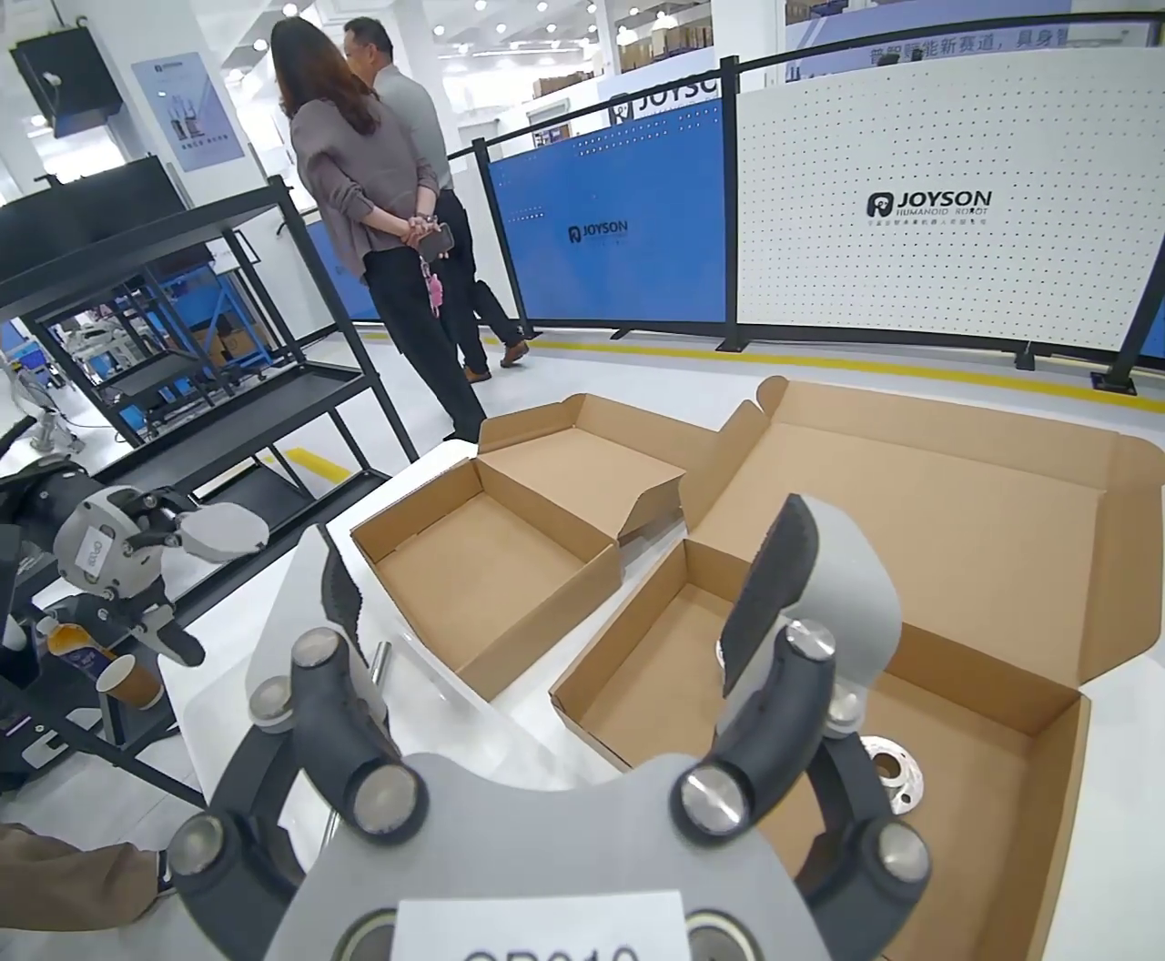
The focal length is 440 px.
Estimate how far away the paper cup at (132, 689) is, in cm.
69.4
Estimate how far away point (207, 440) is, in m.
0.757
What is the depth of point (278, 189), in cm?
67.6
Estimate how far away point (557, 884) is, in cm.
5.0
